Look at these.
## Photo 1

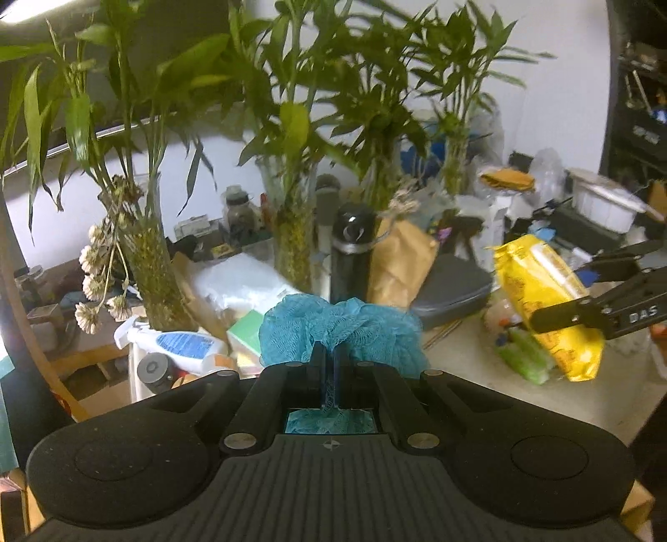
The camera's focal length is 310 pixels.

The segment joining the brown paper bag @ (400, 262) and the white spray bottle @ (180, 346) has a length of 40.1 centimetres.
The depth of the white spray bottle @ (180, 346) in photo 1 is 45.4 centimetres.
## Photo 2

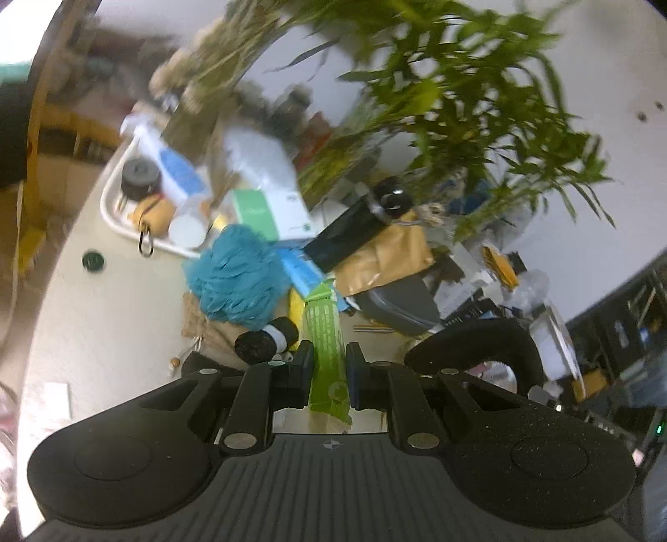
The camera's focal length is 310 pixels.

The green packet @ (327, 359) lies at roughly 14.6 centimetres from the camera.
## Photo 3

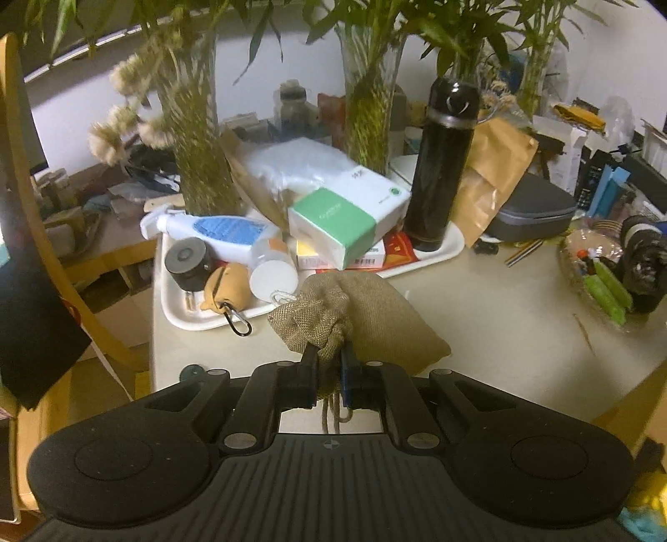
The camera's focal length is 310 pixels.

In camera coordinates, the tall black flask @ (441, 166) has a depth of 34.5 centimetres.
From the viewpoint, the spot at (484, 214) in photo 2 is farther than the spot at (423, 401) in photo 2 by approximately 68.5 centimetres.
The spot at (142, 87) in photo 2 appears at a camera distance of 49.7 centimetres.
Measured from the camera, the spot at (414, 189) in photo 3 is 39.0 centimetres away.
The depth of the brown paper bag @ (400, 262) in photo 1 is 53.5 centimetres.
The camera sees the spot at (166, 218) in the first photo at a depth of 90.6 centimetres.
